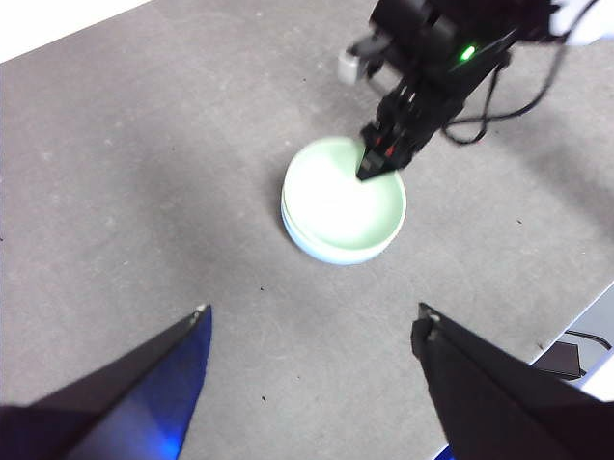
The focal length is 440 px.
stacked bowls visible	true
